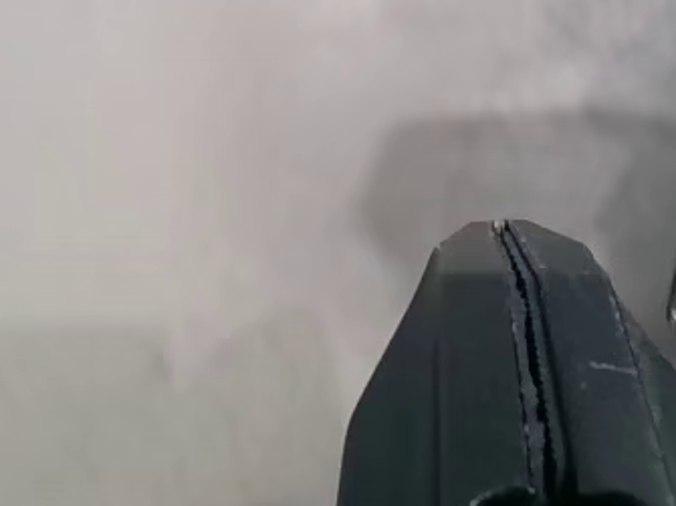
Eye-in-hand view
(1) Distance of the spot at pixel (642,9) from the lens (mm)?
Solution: about 226 millimeters
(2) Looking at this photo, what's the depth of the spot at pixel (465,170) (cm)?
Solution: about 19.8 centimeters
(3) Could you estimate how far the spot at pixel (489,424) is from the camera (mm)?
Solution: about 62 millimeters
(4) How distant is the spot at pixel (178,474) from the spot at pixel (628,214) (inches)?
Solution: about 4.5 inches
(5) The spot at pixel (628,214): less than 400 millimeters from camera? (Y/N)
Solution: Y
